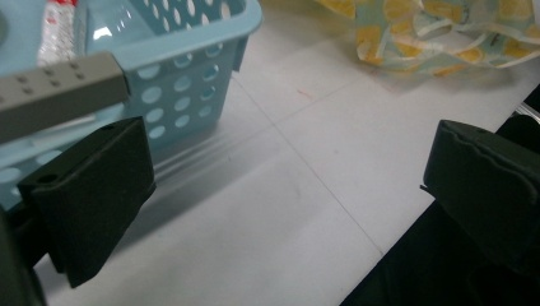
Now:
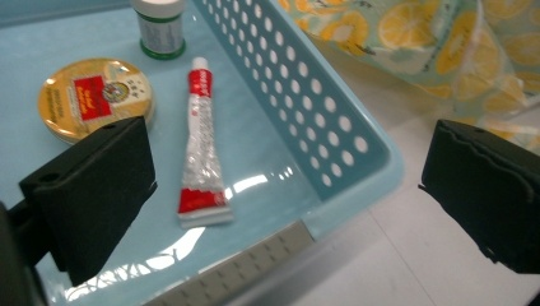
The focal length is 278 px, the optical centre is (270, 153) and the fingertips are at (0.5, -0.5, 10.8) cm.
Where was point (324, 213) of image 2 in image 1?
[142, 46]
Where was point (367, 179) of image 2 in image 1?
[211, 22]
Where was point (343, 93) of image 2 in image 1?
out of view
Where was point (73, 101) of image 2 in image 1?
out of view
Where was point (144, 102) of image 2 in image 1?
out of view
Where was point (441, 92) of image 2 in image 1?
[347, 8]
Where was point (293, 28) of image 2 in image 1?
out of view
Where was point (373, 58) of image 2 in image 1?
out of view
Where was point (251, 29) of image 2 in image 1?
out of view
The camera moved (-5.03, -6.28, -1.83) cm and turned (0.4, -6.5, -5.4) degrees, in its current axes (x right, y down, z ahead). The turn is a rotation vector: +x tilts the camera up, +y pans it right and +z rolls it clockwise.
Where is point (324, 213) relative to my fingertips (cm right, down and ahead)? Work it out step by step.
Match in image 1: (142, 46)
Lens distortion: small
With the camera's turn undone = (142, 46) rotated by (-0.4, 6.5, 5.4) degrees = (189, 43)
Shift in y = 43 - 213 = -170 px
Pixels from centre = 43 - 153 = -110 px
Depth = (focal length * move down - pixels from centre * move ahead) / shift = (278 * (-6.28) - (-110) * (-1.83)) / (-170) = (-1745.84 - 201.3) / (-170) = -1947.14 / (-170) = 11.5 cm
Right of the camera = (x - centre x) * depth / focal length = (324 - 270) * 11.5 / 278 = 2.2 cm
Down from the camera = (y - centre y) * depth / focal length = (213 - 153) * 11.5 / 278 = 2.5 cm
From the fingertips = (right, down, depth) - fingertips = (2.2, 2.5, 11.5) - (0.5, -0.5, 10.8) = (1.7, 3.0, 0.7) cm
Between the fingers? no
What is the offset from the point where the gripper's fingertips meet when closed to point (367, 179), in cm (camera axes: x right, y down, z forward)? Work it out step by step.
Match in image 1: (211, 22)
Lens distortion: small
With the camera's turn undone = (211, 22) rotated by (-0.4, 6.5, 5.4) degrees = (256, 23)
Shift in y = 23 - 179 = -156 px
Pixels from centre = 23 - 153 = -130 px
Depth = (focal length * move down - pixels from centre * move ahead) / shift = (278 * (-6.28) - (-130) * (-1.83)) / (-156) = (-1745.84 - 237.9) / (-156) = -1983.74 / (-156) = 12.7 cm
Right of the camera = (x - centre x) * depth / focal length = (367 - 270) * 12.7 / 278 = 4.4 cm
Down from the camera = (y - centre y) * depth / focal length = (179 - 153) * 12.7 / 278 = 1.2 cm
From the fingertips = (right, down, depth) - fingertips = (4.4, 1.2, 12.7) - (0.5, -0.5, 10.8) = (3.9, 1.7, 1.9) cm
Between the fingers? no
